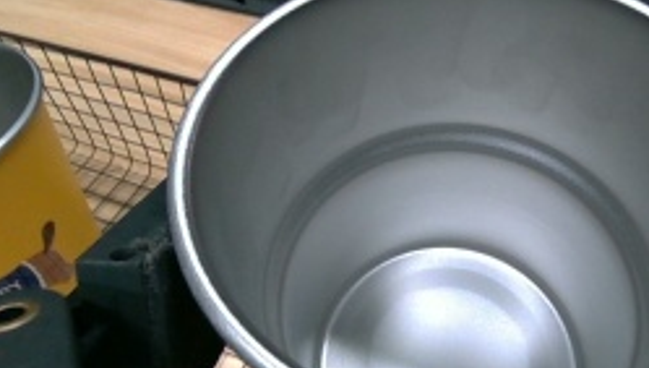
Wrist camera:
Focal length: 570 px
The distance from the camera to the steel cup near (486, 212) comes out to 4.4 inches.
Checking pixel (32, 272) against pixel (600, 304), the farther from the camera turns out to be pixel (32, 272).
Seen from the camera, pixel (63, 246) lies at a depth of 8.7 inches.
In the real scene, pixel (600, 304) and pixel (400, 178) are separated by 1.7 inches, point to point.
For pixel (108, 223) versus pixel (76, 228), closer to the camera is pixel (76, 228).
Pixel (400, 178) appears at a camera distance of 4.2 inches.
